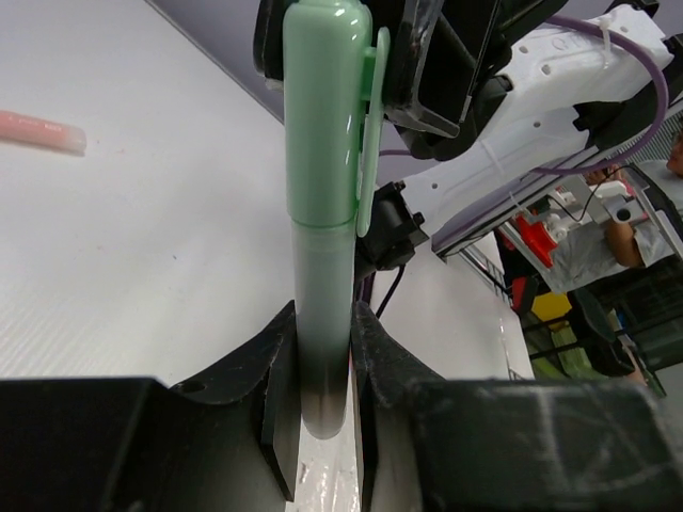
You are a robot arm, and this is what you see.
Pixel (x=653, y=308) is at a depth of 398.2 centimeters.
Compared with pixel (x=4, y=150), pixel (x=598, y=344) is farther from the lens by 171.0 centimeters.
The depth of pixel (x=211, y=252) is 43.3 centimeters.
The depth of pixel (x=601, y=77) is 33.0 centimeters.
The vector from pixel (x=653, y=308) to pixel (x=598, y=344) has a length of 260.0 centimeters.
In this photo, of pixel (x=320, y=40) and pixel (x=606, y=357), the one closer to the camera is pixel (x=320, y=40).
